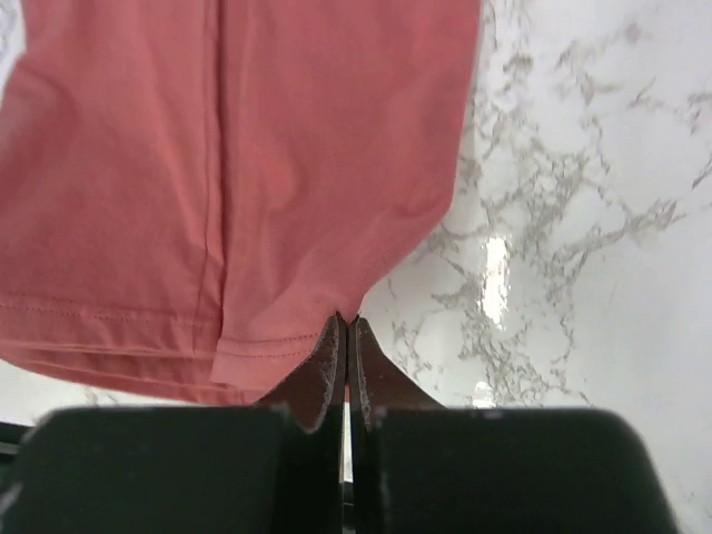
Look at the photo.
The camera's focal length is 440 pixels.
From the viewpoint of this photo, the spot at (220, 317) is 0.230 meters away.
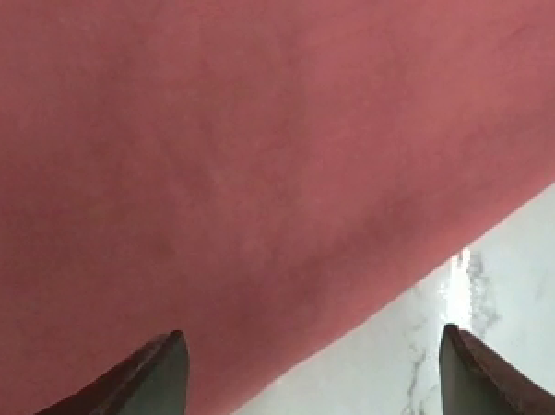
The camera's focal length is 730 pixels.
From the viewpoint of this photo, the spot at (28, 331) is 0.167 meters away.
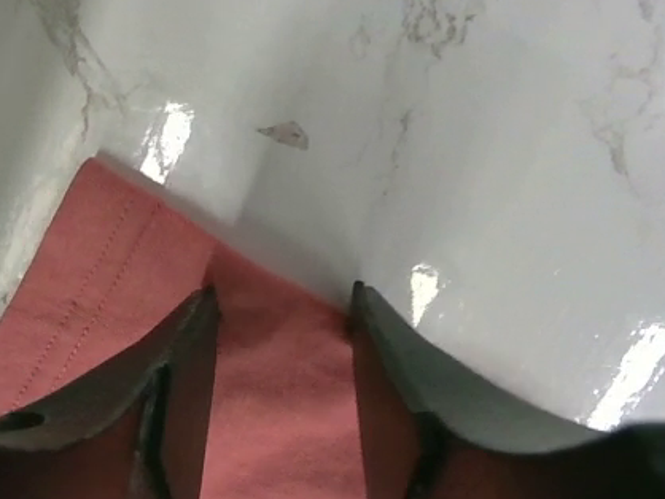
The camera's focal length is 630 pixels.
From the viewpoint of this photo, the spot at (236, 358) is 0.156 meters away.
